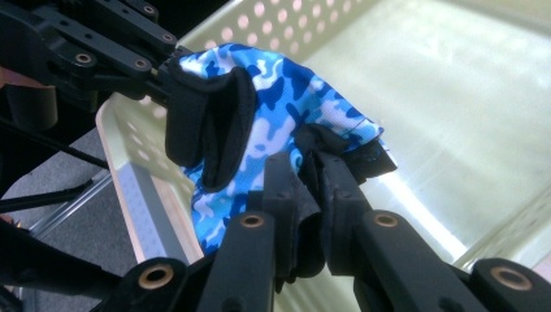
From the camera's viewpoint, is the basket floor located at <448, 98> closer in than the glove located at <272, 111>? True or false?
false

Quick sanity check: the spot at <448, 186> more than 3.2 in out from the camera? True or false?
true

Report the point-to-point distance between the glove located at <272, 111> and the basket floor located at <448, 98>. Reply in plain English.
It's about 6.2 in.

How far away does the spot at <435, 13> sit from the point where this was shot? Reply in plain English.
9.1 in or so.

How far off is the spot at <448, 186> from the spot at <17, 46>? Reply in plain English.
Looks like 9.0 in.

Could you estimate how far the spot at <17, 46> is from the camera? Reply in plain English.
The camera is 4.6 in from the spot at <17, 46>.

